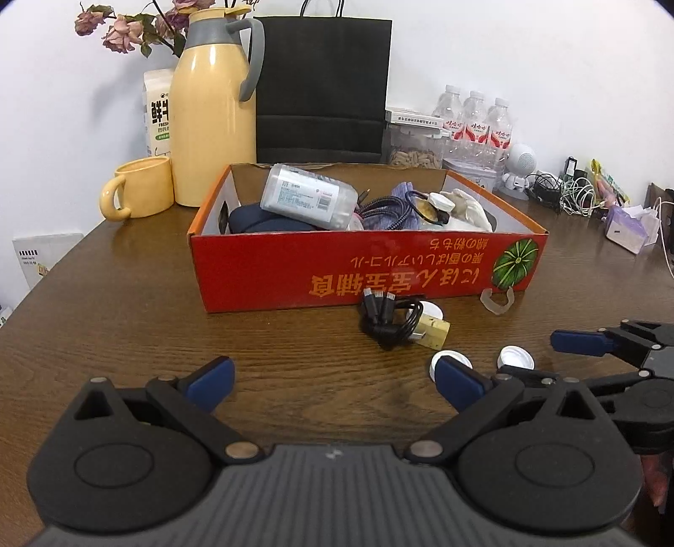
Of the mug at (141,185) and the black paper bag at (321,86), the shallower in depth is the mug.
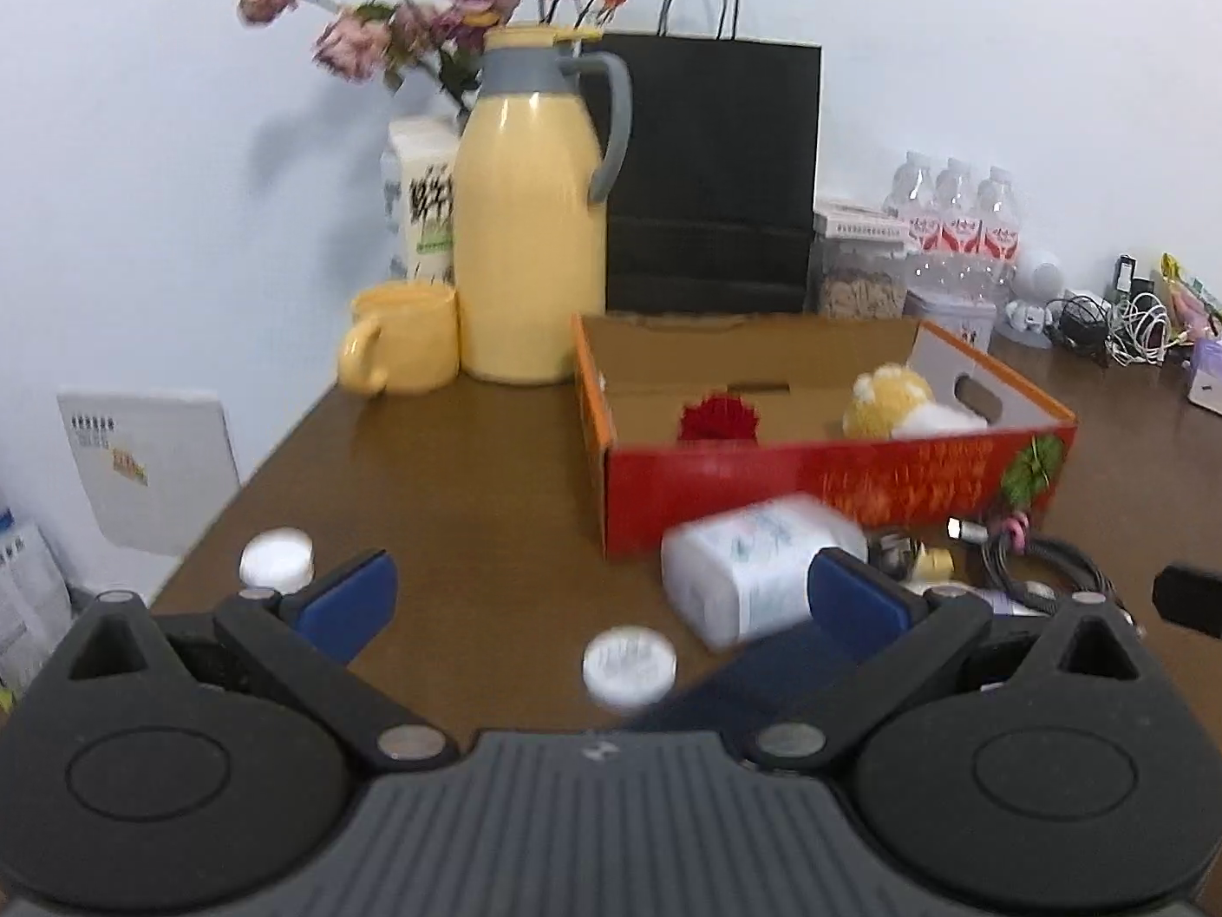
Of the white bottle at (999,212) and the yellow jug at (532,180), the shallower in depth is the yellow jug.
